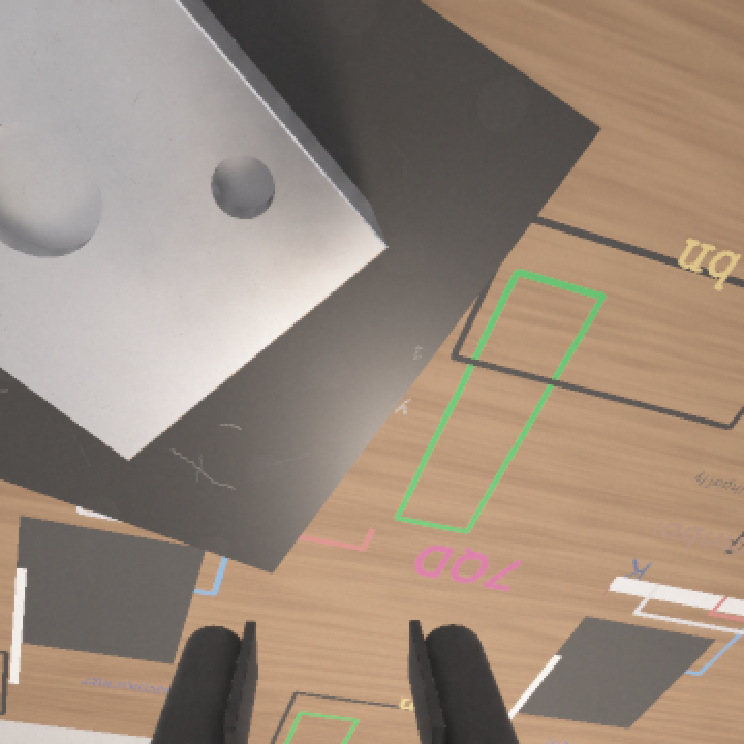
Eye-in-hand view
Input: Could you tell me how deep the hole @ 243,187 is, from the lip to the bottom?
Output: 0.009 metres
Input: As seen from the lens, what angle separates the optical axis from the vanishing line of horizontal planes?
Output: 59 degrees
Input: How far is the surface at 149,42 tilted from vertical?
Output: 90 degrees
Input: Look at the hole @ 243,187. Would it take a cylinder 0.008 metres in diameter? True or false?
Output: True
